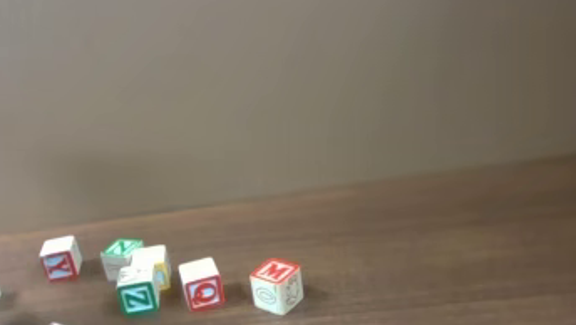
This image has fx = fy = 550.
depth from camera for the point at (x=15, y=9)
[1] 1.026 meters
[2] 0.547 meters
[2] 0.547 meters

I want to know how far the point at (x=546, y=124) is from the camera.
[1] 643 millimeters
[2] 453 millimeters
[1] 643 millimeters

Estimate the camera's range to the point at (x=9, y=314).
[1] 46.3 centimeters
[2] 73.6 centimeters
[1] 46.3 centimeters

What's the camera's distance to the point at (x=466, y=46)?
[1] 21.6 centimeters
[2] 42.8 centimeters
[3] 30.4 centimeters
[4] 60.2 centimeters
[4] 60.2 centimeters

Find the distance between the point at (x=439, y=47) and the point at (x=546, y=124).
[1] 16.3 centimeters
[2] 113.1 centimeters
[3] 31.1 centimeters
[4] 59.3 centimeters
[1] 16.3 centimeters

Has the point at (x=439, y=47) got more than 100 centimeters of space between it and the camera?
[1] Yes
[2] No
[2] No

